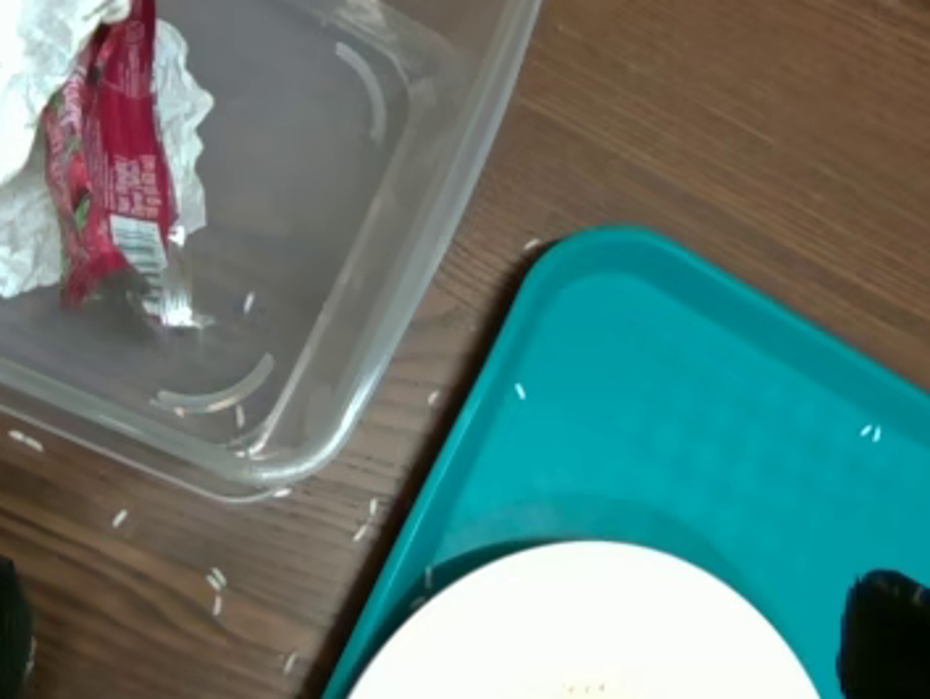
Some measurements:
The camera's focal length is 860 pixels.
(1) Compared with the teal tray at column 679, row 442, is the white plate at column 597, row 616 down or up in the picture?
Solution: Down
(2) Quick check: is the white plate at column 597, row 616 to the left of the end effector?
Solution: No
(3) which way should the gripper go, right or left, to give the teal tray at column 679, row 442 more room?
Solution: Left
